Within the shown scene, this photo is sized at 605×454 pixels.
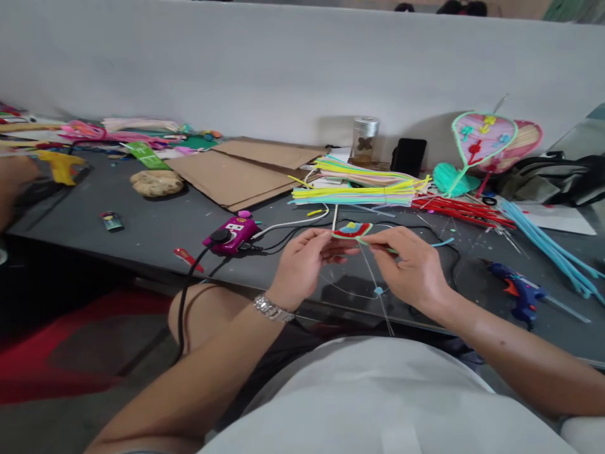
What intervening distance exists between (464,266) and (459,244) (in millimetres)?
69

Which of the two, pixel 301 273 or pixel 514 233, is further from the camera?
pixel 514 233

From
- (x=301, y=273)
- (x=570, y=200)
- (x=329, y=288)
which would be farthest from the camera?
(x=570, y=200)

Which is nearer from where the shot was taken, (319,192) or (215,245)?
(215,245)

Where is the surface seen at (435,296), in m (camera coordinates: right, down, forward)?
(0.134, 0.094, 0.184)

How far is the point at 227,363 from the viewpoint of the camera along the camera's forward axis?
23.7 cm

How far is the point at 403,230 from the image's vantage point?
8.41 inches

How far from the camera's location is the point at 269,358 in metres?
0.369

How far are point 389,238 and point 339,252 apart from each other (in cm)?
11.0

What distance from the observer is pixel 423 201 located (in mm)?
480

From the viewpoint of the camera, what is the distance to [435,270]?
0.188m

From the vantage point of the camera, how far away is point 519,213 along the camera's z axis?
0.413m

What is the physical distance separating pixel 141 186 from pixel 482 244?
81.4 centimetres

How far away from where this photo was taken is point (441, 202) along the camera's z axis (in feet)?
1.562

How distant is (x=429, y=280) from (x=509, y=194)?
0.544 metres

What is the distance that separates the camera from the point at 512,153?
1.334 feet

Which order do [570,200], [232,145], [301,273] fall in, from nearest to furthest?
1. [301,273]
2. [570,200]
3. [232,145]

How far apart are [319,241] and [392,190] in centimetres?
30.9

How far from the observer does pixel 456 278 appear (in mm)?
342

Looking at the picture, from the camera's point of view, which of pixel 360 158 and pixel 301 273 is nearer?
pixel 301 273

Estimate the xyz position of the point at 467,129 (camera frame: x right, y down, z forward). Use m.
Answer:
(0.397, -0.315, 0.420)

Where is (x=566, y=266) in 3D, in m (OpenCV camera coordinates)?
(0.538, 0.109, 0.311)

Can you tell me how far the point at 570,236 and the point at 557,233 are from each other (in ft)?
0.110
